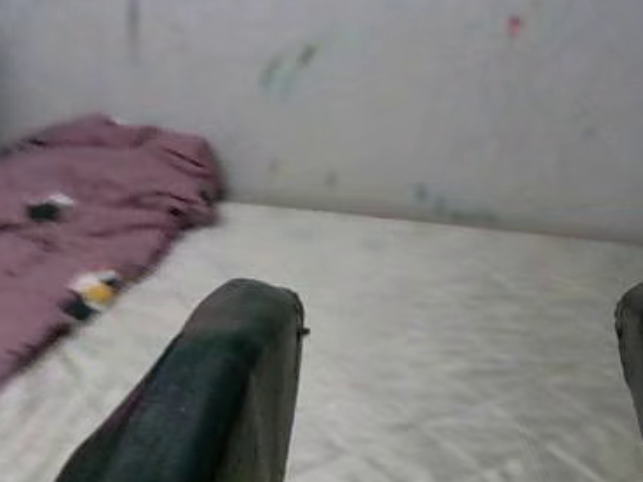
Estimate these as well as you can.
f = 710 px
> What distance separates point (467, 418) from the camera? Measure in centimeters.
78.3
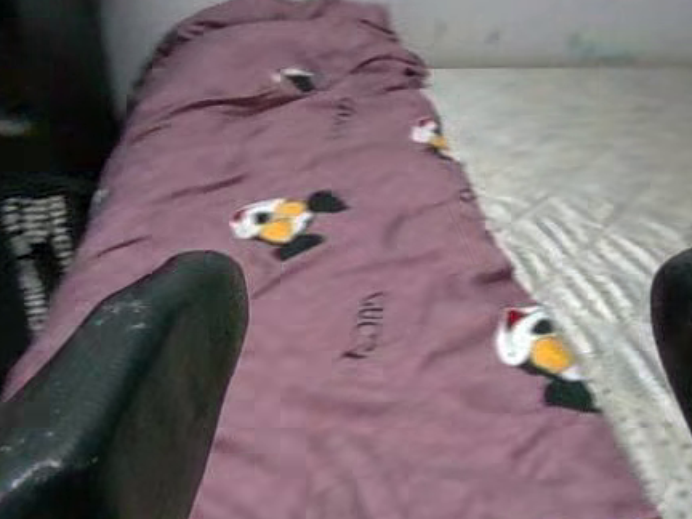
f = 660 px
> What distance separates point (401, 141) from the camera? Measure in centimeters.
91.7
